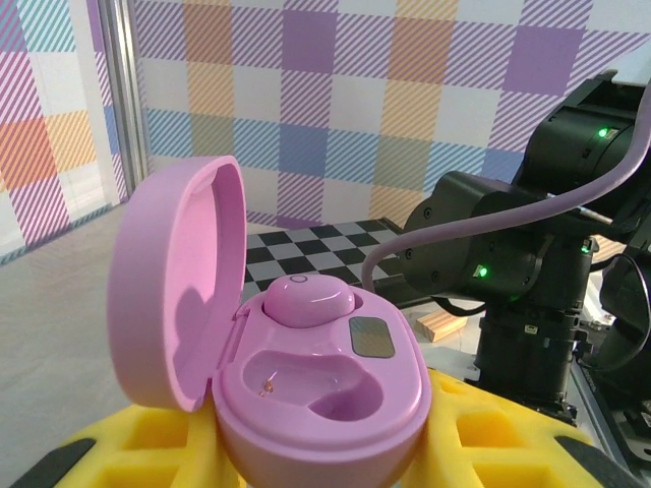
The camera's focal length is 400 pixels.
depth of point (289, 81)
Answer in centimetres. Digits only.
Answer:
67.1
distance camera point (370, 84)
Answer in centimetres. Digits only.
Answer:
64.3
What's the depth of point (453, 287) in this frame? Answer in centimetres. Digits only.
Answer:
20.6
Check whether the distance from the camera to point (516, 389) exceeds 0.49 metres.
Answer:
No.
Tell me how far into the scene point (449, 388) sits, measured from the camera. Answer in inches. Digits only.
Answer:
3.3
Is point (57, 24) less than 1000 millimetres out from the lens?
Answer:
Yes.
